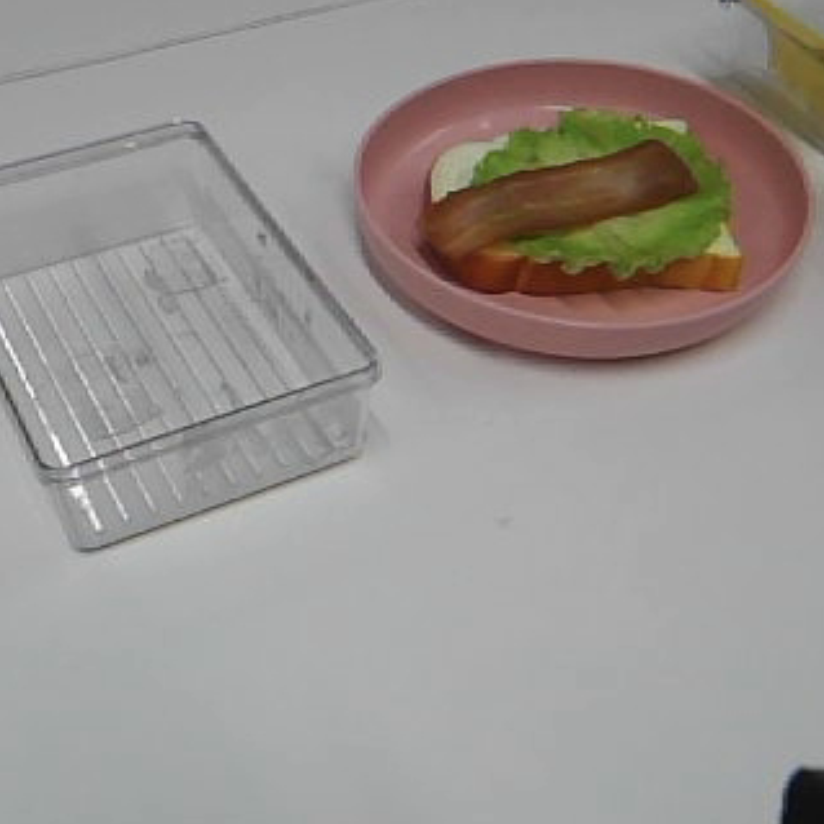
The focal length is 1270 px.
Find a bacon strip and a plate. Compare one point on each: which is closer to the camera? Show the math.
Bacon strip: at (564, 197), depth ≈ 56.0 cm
Plate: at (484, 102), depth ≈ 64.3 cm
Depths: 56.0 < 64.3
Closer: bacon strip
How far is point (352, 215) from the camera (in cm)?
61.5
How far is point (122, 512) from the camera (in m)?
0.47
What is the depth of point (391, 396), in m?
0.53
